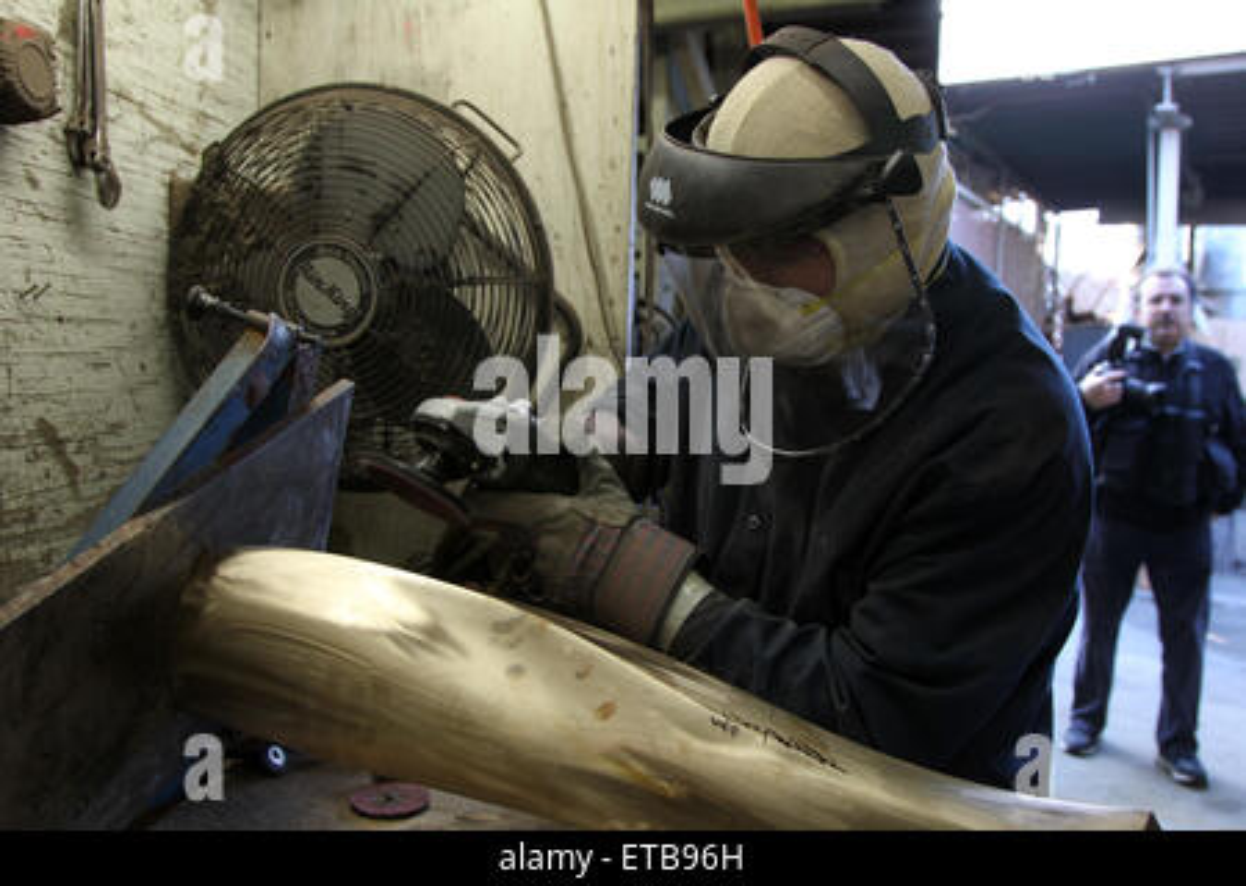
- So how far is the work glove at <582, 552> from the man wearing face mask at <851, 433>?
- about 1.1 feet
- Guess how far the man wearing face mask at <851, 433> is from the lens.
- about 4.2 feet
